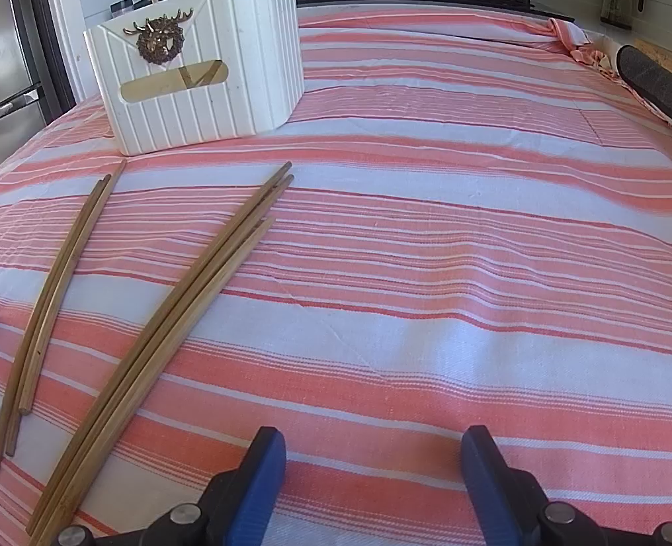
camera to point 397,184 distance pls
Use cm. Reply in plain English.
It's roughly 22.2 centimeters from the lens.

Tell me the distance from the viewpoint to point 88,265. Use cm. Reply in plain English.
It's about 20.4 centimeters away.

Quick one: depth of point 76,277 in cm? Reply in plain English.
Somewhere near 19.8 centimeters.

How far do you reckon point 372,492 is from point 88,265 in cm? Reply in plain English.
Around 19.6 centimeters, point to point.

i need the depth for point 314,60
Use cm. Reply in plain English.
45.8 centimeters.

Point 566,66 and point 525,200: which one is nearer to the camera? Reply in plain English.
It's point 525,200.

